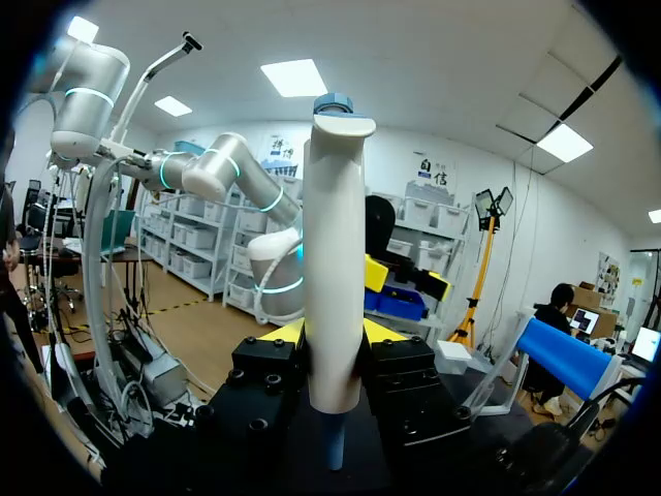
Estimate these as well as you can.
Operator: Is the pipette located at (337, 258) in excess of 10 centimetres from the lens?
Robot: No.
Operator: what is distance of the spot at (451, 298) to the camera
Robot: Roughly 176 centimetres.
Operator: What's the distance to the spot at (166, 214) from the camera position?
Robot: Roughly 299 centimetres.
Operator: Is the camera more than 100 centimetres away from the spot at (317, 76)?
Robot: Yes.
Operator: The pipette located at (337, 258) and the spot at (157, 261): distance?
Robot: Roughly 412 centimetres.
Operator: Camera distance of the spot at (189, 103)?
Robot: Roughly 238 centimetres.
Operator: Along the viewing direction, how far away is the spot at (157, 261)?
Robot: Roughly 282 centimetres.
